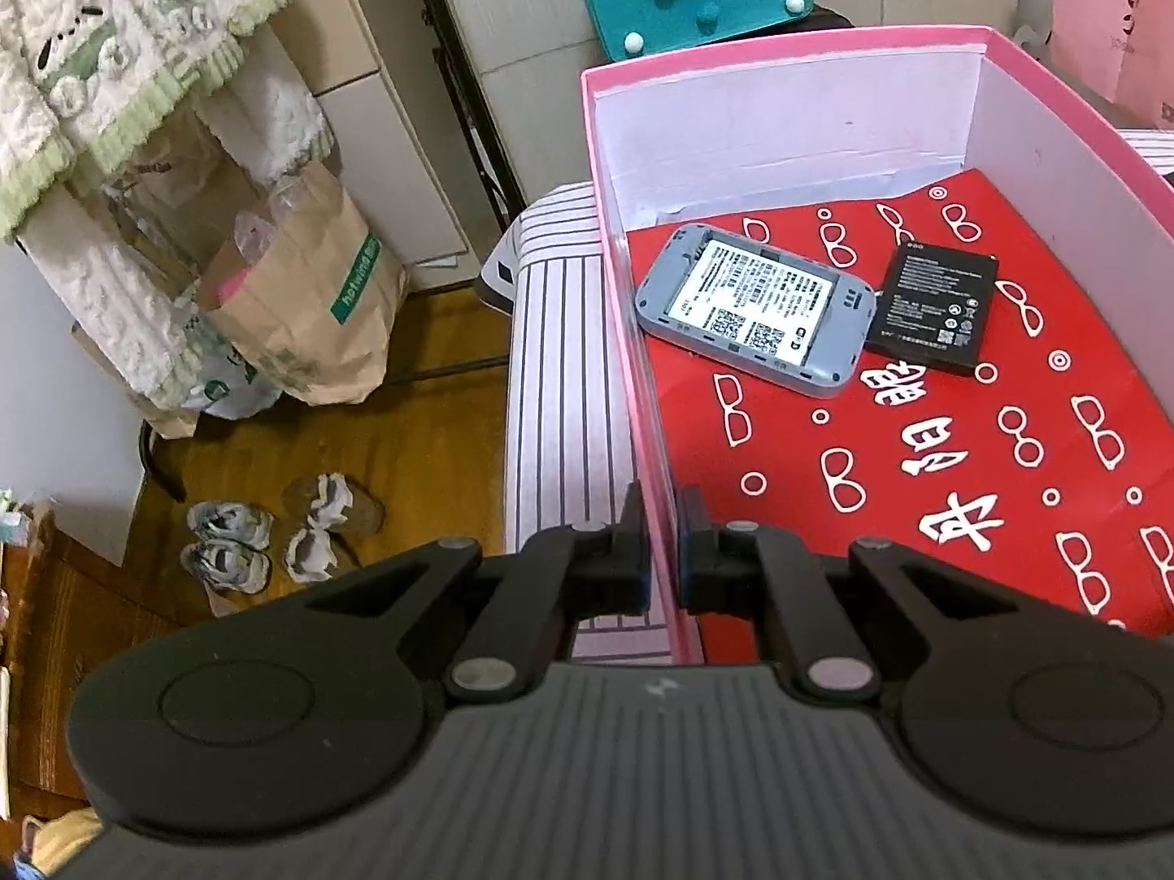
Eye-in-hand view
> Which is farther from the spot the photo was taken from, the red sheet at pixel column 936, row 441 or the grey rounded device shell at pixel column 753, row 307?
I think the grey rounded device shell.
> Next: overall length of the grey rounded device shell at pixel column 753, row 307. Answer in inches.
That's around 3.9 in.
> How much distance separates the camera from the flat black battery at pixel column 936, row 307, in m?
About 0.242 m from the camera.
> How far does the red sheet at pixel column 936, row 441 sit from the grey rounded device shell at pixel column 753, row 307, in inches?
Around 3.7 in.
